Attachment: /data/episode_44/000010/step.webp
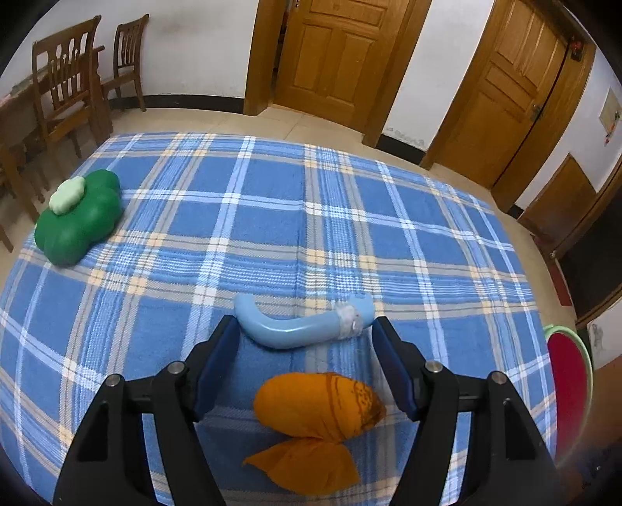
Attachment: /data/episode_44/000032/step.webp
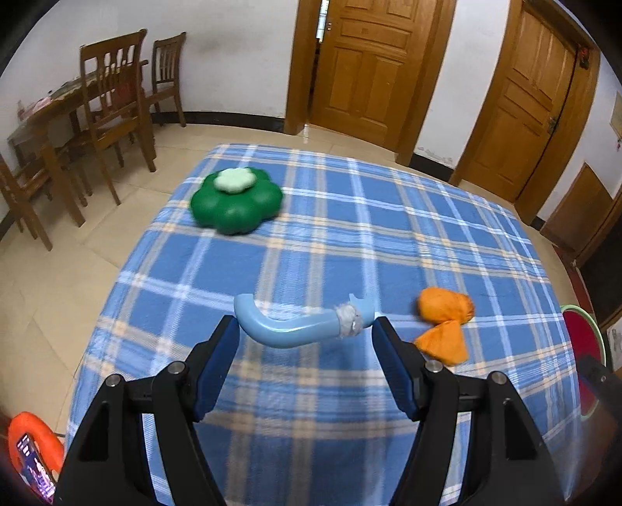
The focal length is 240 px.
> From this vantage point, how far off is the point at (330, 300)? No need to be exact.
18 centimetres
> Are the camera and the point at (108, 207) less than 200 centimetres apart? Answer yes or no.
Yes
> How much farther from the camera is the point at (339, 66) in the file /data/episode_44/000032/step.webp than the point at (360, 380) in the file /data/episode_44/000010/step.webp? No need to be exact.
130 centimetres
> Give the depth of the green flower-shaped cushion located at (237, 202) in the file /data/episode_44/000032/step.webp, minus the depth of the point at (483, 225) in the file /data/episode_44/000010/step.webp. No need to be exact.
-4 centimetres
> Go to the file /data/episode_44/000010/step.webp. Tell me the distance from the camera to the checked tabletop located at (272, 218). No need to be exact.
17 centimetres
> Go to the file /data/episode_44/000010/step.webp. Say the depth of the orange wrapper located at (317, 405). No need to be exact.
9 centimetres
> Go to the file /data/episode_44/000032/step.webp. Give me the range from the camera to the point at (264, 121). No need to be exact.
165 centimetres
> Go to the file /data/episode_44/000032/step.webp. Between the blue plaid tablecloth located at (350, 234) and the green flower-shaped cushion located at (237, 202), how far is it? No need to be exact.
11 centimetres
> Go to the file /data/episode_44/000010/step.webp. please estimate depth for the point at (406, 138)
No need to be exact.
141 centimetres
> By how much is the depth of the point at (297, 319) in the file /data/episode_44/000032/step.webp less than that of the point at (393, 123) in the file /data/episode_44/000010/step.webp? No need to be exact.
122 centimetres
